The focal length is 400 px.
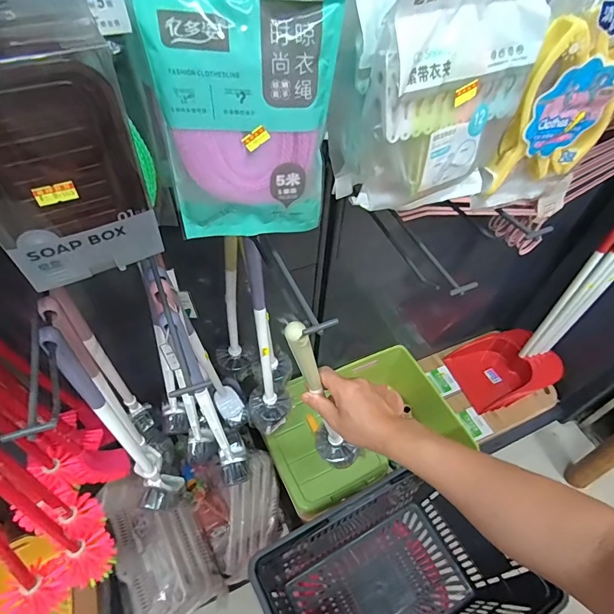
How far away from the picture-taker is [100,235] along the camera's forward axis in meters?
0.277

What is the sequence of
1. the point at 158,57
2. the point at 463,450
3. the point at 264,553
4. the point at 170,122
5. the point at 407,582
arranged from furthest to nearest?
the point at 407,582
the point at 264,553
the point at 463,450
the point at 170,122
the point at 158,57

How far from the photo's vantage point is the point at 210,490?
43.16 inches

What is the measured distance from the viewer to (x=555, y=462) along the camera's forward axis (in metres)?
1.678

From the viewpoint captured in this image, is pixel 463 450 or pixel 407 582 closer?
pixel 463 450

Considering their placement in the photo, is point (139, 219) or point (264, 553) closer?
point (139, 219)

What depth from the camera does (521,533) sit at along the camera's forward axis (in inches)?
14.30

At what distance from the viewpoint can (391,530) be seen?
95.4cm

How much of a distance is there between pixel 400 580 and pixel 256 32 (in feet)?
3.455

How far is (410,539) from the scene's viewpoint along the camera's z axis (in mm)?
940

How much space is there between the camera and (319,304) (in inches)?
38.62

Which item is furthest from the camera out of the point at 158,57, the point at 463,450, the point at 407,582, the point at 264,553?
the point at 407,582

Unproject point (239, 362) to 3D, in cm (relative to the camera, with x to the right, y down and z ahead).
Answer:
(-15.1, 13.1, 89.9)

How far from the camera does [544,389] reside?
5.072ft

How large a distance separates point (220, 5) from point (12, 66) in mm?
140

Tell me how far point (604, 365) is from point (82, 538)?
167.4cm

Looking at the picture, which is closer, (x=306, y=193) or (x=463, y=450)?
(x=306, y=193)

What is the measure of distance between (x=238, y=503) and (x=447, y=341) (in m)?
1.125

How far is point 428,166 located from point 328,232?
1.632 ft

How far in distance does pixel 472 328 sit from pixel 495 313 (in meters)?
0.116

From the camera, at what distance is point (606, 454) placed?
1444mm

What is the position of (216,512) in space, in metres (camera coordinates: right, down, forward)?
(-0.249, 0.575, 1.072)

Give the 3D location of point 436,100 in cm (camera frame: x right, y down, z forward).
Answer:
(9.6, -15.0, 30.3)
